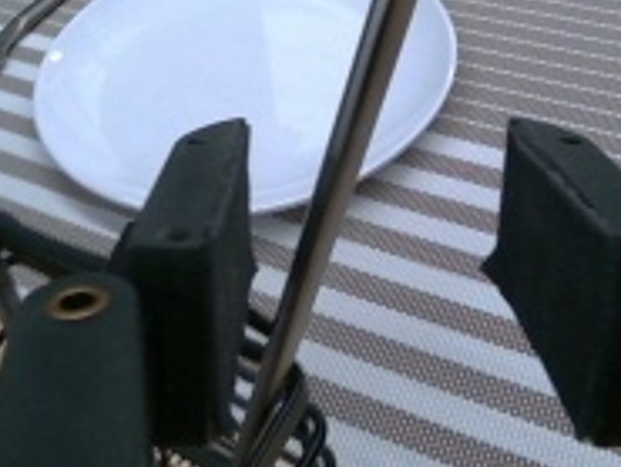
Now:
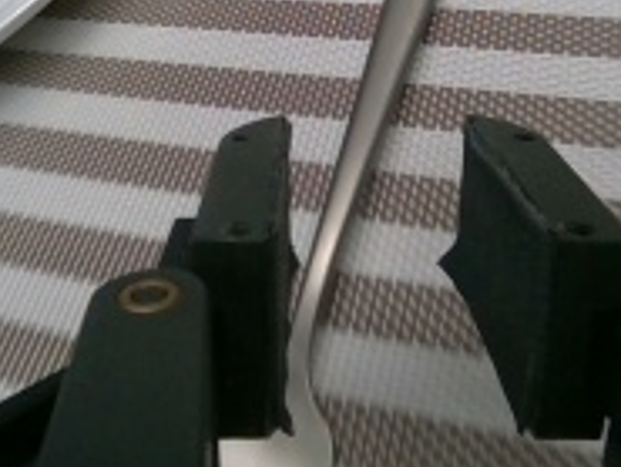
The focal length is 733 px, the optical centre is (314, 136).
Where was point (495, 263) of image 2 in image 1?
on the gripper
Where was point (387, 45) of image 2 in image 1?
hidden
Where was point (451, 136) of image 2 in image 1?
out of view
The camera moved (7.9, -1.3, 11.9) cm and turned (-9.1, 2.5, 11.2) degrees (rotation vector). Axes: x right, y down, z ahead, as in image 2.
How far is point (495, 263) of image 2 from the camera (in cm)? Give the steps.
In image 1: it moves with the camera, so can't triangulate
Depth by eye: about 8.6 cm
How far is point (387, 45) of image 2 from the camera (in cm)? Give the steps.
In image 1: hidden, so can't triangulate
Depth by eye: about 16.0 cm
